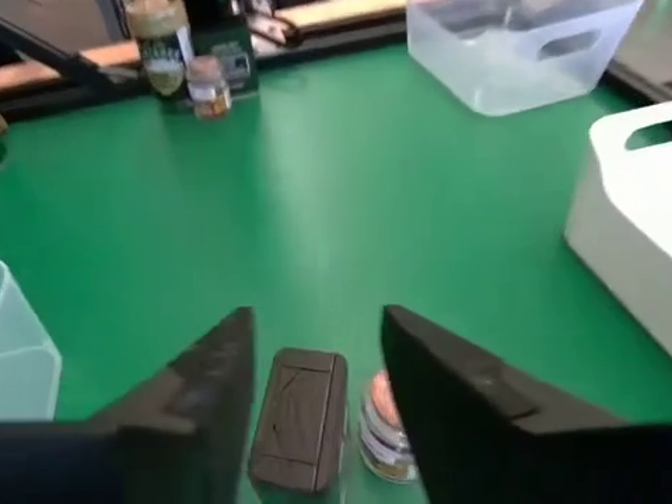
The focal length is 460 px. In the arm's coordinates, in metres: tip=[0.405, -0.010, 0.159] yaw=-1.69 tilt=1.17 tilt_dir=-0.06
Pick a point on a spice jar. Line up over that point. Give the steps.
Spice jar: at (209, 88)
Going straight down, the gripper lands at: (331, 457)
Error right in the image ≈ -0.092 m
Error up in the image ≈ 0.397 m
Image right, in the arm's axes = (cos(yaw), sin(yaw)) = (cos(-1.69), sin(-1.69)) = (-0.119, -0.993)
Image up, in the arm's axes = (-sin(yaw), cos(yaw)) = (0.993, -0.119)
Move = error right × image right + error up × image up = -0.092 × (-0.119, -0.993) + 0.397 × (0.993, -0.119) = (0.405, 0.044) m
Goal = tip + move = (0.405, -0.010) + (0.405, 0.044) = (0.810, 0.034) m
Length of the move = √(0.405² + 0.044²) = 0.407 m
Lined up to begin with (within 0.02 m)? 0.407 ≥ 0.02, so no
